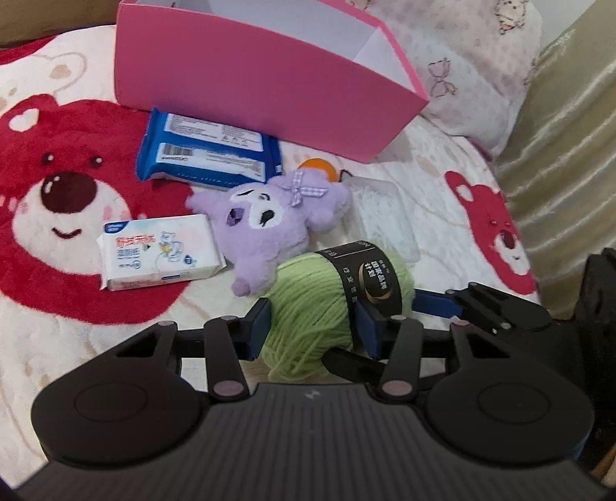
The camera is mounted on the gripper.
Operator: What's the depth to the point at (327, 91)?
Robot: The point at (327, 91) sits about 22.1 cm away.
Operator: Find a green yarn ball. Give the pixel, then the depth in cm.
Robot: (319, 312), 14.4 cm
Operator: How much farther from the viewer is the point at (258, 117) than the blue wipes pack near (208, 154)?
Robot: That's about 4.6 cm.
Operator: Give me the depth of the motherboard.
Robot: I can't see the motherboard here.
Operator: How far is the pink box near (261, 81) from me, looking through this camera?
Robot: Close to 21.1 cm.
